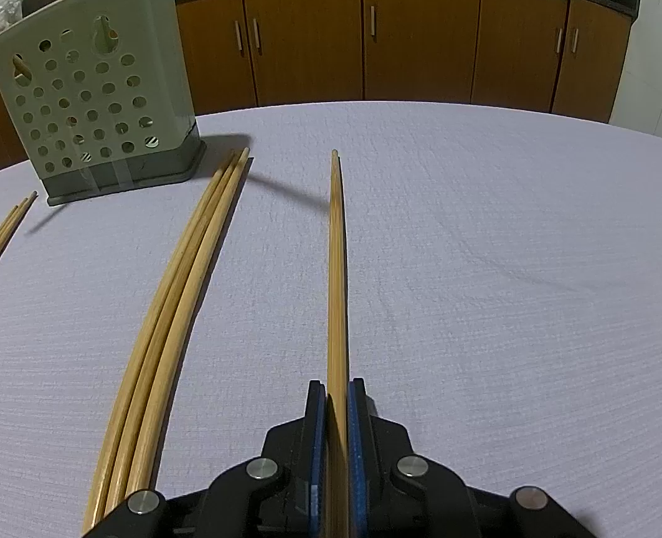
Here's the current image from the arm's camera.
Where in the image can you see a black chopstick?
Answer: I don't see a black chopstick.
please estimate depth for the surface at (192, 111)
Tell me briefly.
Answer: Its depth is about 24.9 centimetres.
